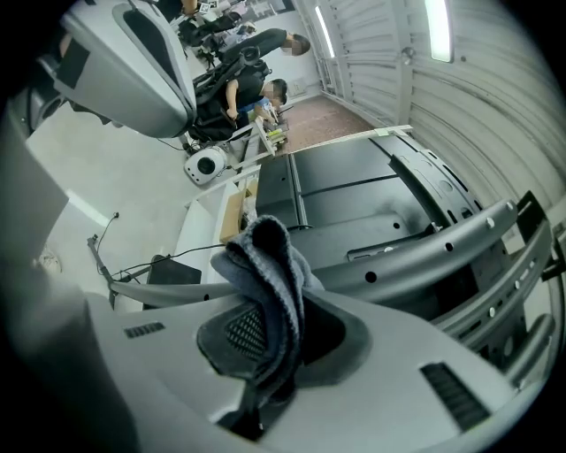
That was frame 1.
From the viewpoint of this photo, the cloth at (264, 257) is three inches away.
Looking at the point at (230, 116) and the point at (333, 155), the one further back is the point at (230, 116).
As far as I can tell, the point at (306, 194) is fourteen inches from the camera.
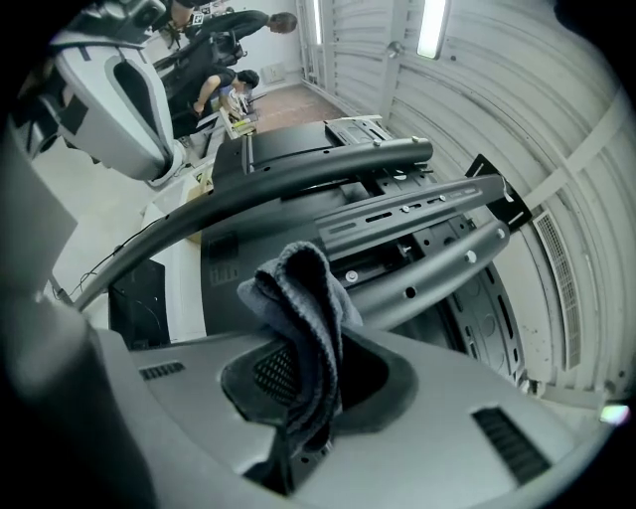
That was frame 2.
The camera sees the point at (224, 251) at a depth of nine inches.
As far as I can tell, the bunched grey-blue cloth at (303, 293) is three inches from the camera.
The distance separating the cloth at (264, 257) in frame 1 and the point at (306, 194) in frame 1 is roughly twelve inches.
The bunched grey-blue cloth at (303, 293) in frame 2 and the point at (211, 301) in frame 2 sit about nine inches from each other.
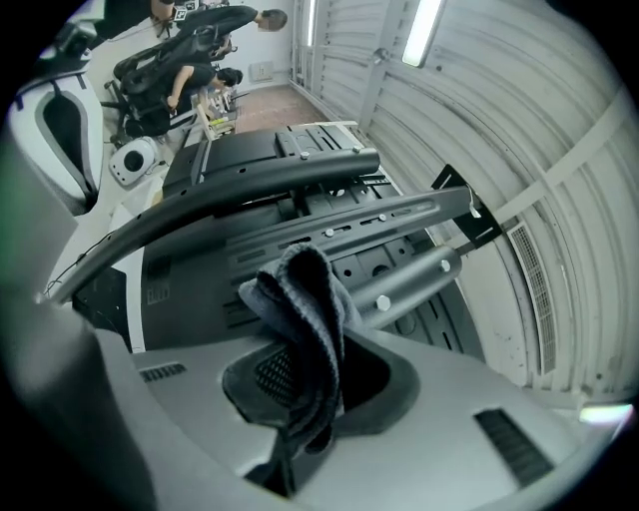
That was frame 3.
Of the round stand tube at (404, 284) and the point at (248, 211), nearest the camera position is the round stand tube at (404, 284).
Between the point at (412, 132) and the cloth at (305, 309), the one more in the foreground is the cloth at (305, 309).
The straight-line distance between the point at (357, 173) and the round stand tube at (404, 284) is eight inches.
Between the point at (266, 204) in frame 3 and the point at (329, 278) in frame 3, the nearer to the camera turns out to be the point at (329, 278) in frame 3.
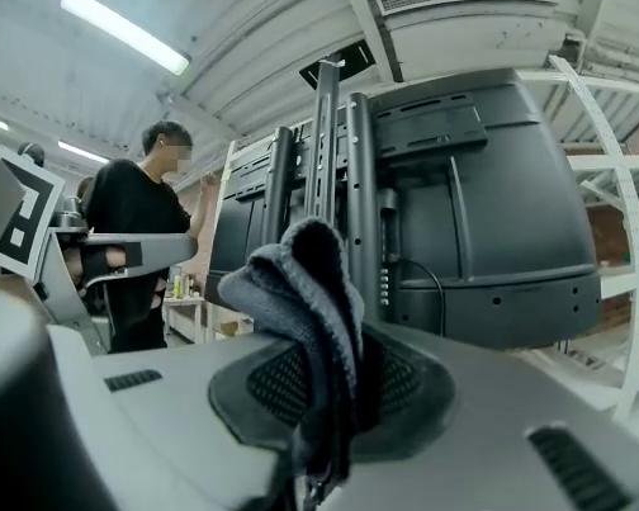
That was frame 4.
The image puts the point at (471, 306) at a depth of ten inches.
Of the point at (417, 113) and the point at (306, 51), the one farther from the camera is the point at (306, 51).
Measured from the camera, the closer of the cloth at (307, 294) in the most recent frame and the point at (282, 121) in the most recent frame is the cloth at (307, 294) in the most recent frame.
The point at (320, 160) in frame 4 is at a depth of sixteen inches.
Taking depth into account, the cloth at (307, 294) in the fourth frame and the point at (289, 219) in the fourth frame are seventeen inches apart.
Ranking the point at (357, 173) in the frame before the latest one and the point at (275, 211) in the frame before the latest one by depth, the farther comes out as the point at (275, 211) in the frame before the latest one.
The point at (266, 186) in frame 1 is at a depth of fourteen inches.
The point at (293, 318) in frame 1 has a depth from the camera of three inches.
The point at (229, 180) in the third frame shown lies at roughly seven inches from the camera.
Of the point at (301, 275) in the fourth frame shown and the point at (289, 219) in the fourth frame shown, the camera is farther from the point at (289, 219) in the fourth frame shown.
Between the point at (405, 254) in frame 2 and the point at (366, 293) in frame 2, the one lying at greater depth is the point at (405, 254) in frame 2.
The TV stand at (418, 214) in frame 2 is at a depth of eight inches.
